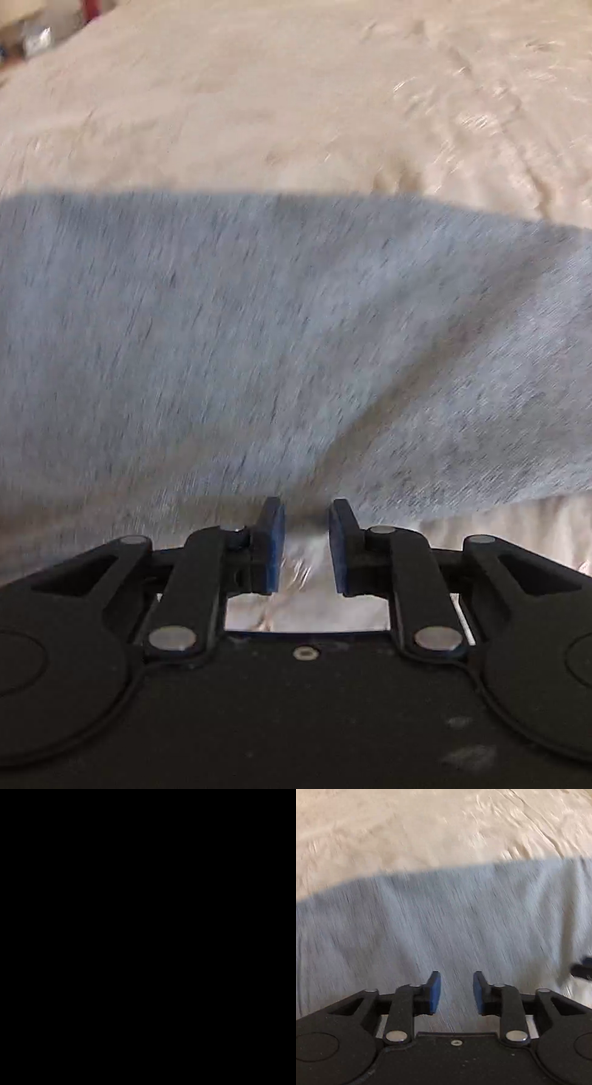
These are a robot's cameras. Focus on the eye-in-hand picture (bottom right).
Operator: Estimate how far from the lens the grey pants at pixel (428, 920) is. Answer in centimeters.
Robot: Depth: 28.7 centimeters.
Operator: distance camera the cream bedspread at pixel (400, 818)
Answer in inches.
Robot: It's roughly 15.7 inches from the lens.
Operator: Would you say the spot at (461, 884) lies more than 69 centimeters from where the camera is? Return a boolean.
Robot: False
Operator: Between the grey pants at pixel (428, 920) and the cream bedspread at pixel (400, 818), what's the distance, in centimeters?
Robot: About 27.8 centimeters.
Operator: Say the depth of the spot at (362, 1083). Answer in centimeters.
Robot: Roughly 4.2 centimeters.
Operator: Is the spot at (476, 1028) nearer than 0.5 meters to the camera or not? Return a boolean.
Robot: True
